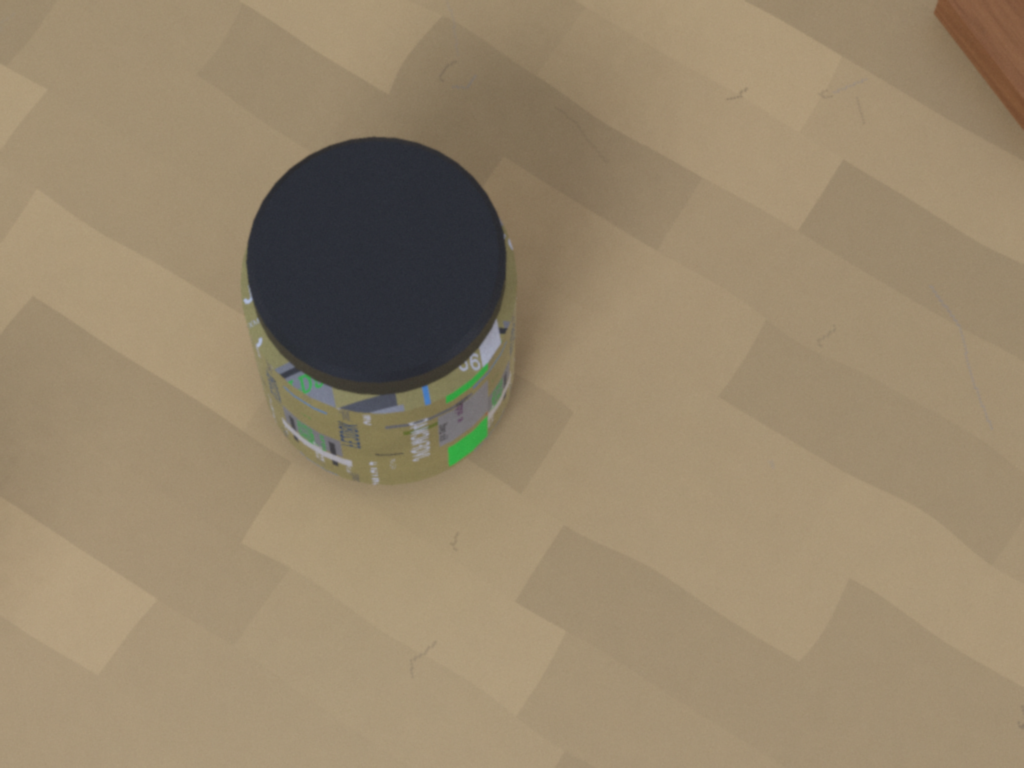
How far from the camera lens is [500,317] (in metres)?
0.763

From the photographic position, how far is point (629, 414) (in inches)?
33.08

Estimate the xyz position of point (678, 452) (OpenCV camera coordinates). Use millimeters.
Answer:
(47, 20, 837)

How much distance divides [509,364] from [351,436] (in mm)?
50

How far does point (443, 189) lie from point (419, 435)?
70mm

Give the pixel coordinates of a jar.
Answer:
(381, 309)

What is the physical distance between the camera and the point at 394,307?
2.445ft

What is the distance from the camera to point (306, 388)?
0.759 meters

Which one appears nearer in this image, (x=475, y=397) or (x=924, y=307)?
(x=475, y=397)

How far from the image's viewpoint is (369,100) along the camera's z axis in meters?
0.867

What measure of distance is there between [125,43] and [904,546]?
0.894 feet

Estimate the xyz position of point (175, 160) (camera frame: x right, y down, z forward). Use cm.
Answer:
(-9.9, -6.6, 86.1)

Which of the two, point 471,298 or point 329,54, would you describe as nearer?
point 471,298

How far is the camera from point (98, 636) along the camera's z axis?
32.29 inches

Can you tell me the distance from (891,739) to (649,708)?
0.221ft

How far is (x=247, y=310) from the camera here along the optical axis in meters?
0.765

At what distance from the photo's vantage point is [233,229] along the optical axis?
0.855m
